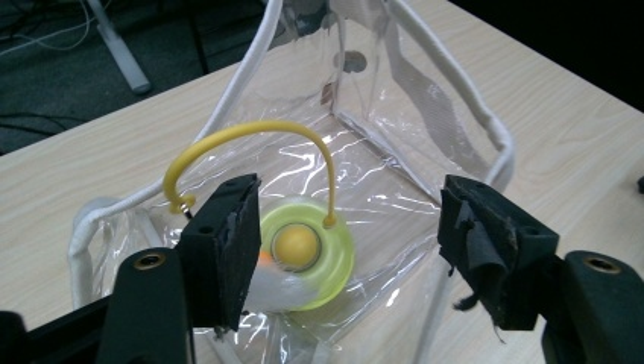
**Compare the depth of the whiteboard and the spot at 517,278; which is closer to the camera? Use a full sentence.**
I don't see any whiteboard in this image.

**Do you have the yellow-green toy in sight? Return a boolean.**
true

